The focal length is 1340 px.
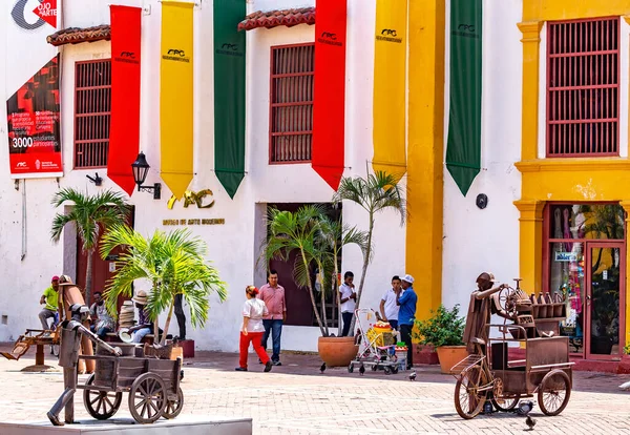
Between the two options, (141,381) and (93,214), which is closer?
(141,381)

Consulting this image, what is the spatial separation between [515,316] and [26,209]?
54.9 feet

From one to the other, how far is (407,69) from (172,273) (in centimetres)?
695

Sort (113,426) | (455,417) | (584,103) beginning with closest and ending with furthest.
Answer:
(113,426) → (455,417) → (584,103)

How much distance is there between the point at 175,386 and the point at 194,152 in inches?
538

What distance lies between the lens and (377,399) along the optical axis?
1727 centimetres

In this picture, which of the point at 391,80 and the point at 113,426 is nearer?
the point at 113,426

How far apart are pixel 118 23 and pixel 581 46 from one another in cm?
947

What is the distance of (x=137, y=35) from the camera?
89.6 feet

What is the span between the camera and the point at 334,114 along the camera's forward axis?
963 inches

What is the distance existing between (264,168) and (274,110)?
3.77ft

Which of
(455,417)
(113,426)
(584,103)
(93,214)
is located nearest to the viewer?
(113,426)

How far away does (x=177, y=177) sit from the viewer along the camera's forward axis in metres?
26.4

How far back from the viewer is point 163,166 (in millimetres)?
26234

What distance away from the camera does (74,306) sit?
1327cm

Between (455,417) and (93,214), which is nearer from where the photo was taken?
(455,417)

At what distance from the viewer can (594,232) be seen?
22.9 metres

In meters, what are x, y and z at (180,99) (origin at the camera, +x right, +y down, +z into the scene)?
(-2.64, -2.32, 26.30)

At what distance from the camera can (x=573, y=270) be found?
2303cm

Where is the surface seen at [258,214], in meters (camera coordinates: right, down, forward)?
(-1.11, -0.05, 26.44)

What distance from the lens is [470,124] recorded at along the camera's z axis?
77.4 ft

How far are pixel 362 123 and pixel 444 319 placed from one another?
16.4ft

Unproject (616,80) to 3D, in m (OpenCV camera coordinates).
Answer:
(5.08, -2.31, 22.59)
